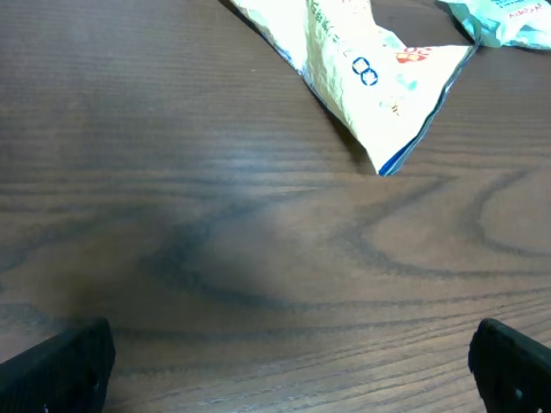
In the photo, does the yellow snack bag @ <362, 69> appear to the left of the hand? No
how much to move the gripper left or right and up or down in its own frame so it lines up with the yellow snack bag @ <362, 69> Right by 4.4 centimeters; up by 4.8 centimeters
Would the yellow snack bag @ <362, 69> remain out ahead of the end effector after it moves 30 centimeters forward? No
